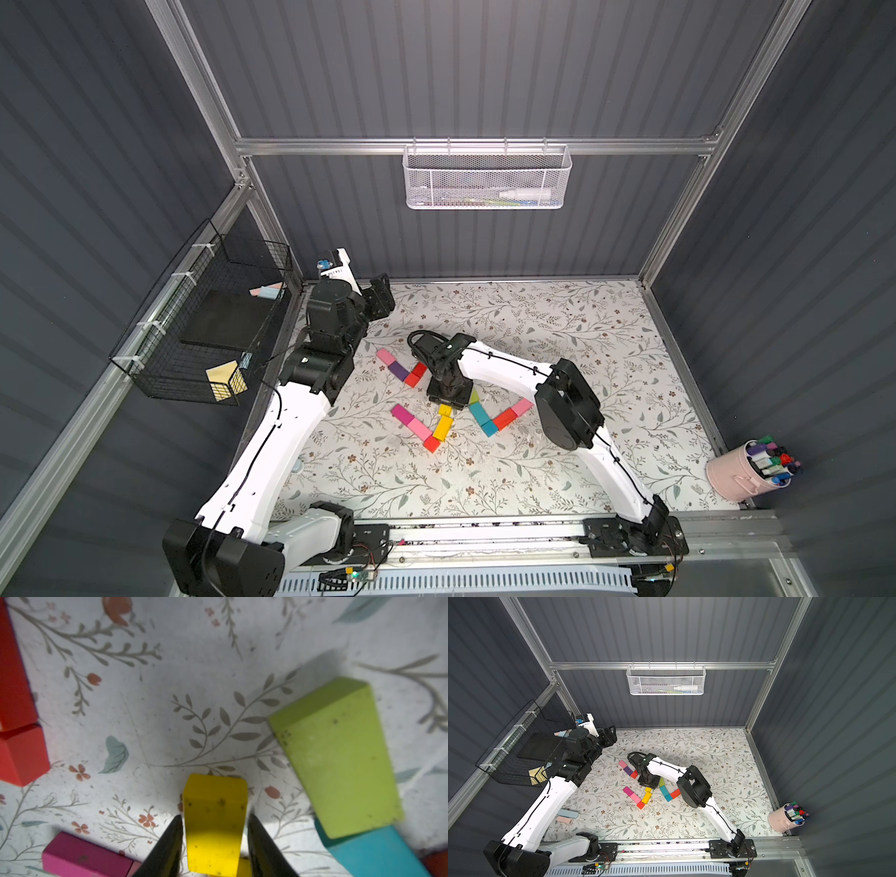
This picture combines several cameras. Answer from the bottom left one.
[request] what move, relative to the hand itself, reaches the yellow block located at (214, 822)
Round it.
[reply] left by 0 cm, up by 2 cm, back by 1 cm
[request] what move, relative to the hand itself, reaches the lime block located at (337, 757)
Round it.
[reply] right by 4 cm, up by 6 cm, back by 2 cm
